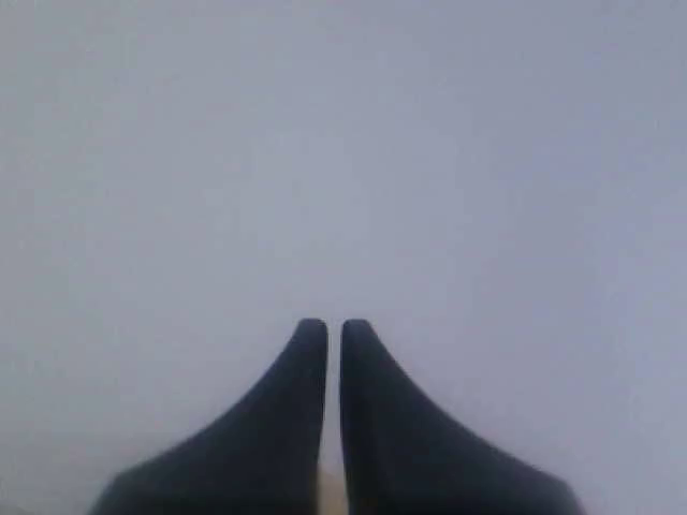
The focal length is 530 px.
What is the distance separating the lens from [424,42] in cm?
49.4

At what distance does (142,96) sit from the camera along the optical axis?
522mm

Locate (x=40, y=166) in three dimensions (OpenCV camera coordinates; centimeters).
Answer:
(-30.6, -6.8, 54.3)

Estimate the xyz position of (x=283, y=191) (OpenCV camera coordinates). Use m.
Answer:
(-0.058, -0.042, 0.527)

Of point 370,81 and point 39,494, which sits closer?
point 370,81

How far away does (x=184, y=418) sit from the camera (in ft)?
1.95

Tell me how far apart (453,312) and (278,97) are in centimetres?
27.4

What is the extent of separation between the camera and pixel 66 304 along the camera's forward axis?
58.1 centimetres

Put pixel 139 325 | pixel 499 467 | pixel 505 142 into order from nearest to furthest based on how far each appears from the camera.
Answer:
pixel 499 467, pixel 505 142, pixel 139 325

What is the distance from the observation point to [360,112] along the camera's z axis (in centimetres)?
50.8

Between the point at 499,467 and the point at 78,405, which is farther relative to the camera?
the point at 78,405

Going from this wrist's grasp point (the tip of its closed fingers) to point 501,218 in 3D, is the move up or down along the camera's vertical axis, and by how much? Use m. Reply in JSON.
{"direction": "up", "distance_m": 0.047}

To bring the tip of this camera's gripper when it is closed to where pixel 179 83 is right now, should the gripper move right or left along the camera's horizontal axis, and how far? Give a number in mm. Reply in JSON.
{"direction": "left", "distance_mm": 159}

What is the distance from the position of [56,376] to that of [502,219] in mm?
514

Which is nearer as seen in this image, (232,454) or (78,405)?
(232,454)

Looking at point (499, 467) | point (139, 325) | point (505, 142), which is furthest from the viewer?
point (139, 325)

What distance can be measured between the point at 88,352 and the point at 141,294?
96mm

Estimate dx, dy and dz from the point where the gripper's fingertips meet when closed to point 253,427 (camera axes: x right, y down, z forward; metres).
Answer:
(-0.013, -0.006, -0.049)

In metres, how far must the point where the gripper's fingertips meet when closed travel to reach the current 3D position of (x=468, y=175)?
0.41

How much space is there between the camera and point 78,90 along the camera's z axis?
1.722 feet

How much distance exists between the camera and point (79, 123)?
531mm

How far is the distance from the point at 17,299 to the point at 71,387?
114 millimetres

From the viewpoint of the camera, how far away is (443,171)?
0.51 meters

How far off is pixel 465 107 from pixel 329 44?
0.14 metres

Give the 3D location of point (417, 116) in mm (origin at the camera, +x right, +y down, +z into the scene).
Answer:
(72, -112, 504)

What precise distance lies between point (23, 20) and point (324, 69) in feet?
0.97

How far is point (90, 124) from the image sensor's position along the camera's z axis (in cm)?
53.1
